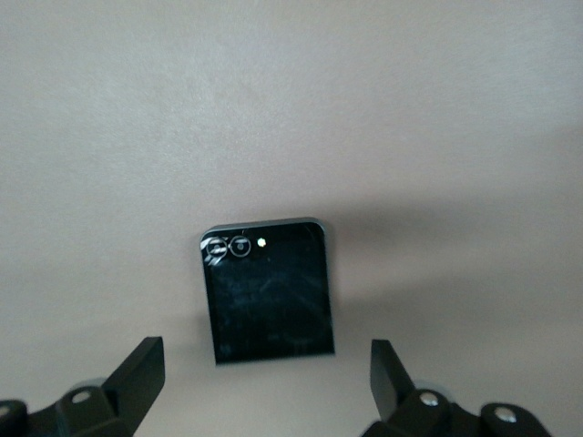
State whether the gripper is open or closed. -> The gripper is open
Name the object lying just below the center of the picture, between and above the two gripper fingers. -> A folded flip phone
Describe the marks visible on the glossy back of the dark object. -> Its shiny black surface has faint, cloudy smudges.
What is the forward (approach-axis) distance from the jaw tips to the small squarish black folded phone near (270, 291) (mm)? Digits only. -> 45
